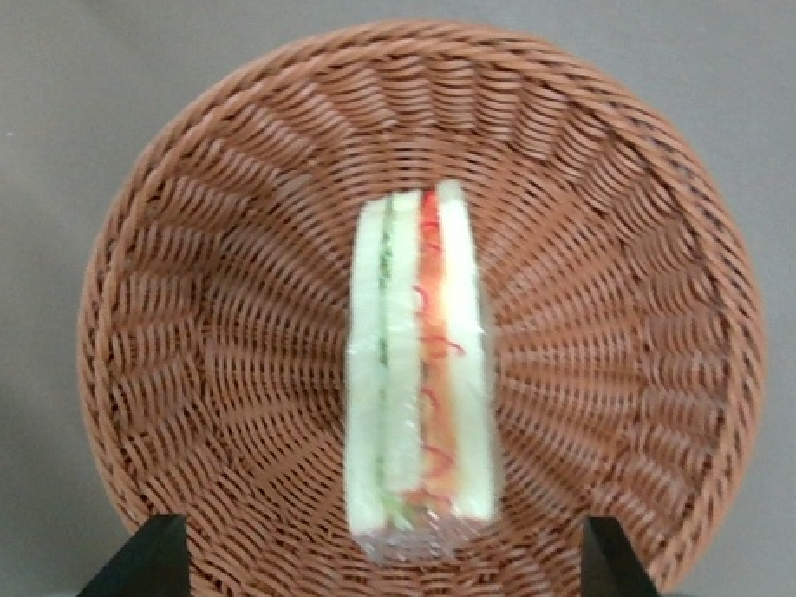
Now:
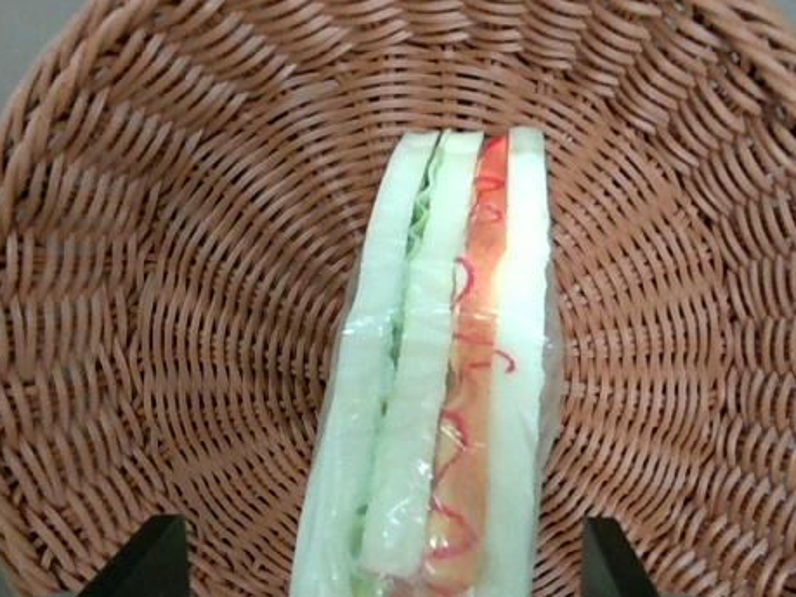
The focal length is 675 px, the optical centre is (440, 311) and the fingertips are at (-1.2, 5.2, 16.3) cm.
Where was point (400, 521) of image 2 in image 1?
[403, 460]
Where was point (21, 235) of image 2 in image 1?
[119, 333]
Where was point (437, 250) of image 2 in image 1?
[400, 284]
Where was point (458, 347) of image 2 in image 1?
[424, 347]
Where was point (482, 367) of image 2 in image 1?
[441, 356]
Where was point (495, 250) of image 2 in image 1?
[438, 276]
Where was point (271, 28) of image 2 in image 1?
[257, 151]
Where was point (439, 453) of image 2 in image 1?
[421, 416]
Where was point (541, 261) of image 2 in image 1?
[471, 276]
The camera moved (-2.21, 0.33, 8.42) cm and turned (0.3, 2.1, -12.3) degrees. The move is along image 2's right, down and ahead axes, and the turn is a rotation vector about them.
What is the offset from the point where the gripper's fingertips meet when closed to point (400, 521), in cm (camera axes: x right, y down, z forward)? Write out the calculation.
Match in image 1: (403, 460)
Lens distortion: small
Without the rotation = (403, 460) rotated by (-0.3, -2.1, 12.3) degrees = (347, 450)
Parallax in y = 450 - 521 = -71 px
Pixels from centre = 450 - 311 = 139 px
Depth = (focal length · move down - pixels from centre · move ahead) / parallax = (675 · 0.33 - 139 · 8.42) / (-71) = (222.75 - 1170.38) / (-71) = -947.63 / (-71) = 13.3 cm
Right of the camera = (x - centre x) · depth / focal length = (400 - 440) · 13.3 / 675 = -0.8 cm
Down from the camera = (y - centre y) · depth / focal length = (521 - 311) · 13.3 / 675 = 4.1 cm
From the fingertips = (right, down, depth) - fingertips = (-0.8, 4.1, 13.3) - (-1.2, 5.2, 16.3) = (0.4, -1.1, -3.0) cm
Would closing now pinch that exact spot? maybe
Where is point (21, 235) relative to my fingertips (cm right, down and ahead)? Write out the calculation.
Match in image 1: (119, 333)
Lens distortion: small
Without the rotation = (119, 333) rotated by (-0.3, -2.1, 12.3) degrees = (91, 264)
Parallax in x = 91 - 21 = 70 px
Pixels from centre = 91 - 440 = -349 px
Depth = (focal length · move right - pixels from centre · move ahead) / parallax = (675 · (-2.21) - (-349) · 8.42) / 70 = (-1491.75 - (-2938.58)) / 70 = 1446.83 / 70 = 20.7 cm
Right of the camera ≈ -13.0 cm
Down from the camera ≈ -2.4 cm
From the fingertips = (right, down, depth) - fingertips = (-13.0, -2.4, 20.7) - (-1.2, 5.2, 16.3) = (-11.8, -7.6, 4.4) cm
Would closing now pinch that exact spot? no
